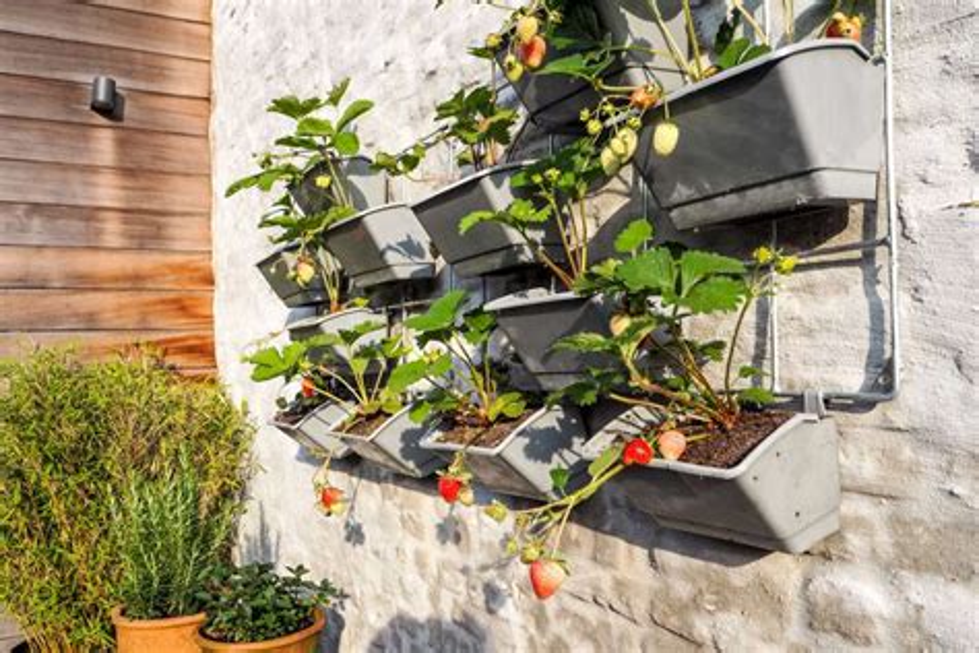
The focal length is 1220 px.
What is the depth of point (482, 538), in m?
1.775
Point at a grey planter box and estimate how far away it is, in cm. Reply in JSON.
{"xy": [748, 488], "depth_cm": 112.6}
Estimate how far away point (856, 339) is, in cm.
123.0
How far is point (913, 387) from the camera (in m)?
1.185
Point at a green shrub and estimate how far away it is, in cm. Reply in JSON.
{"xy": [168, 542], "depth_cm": 223.6}
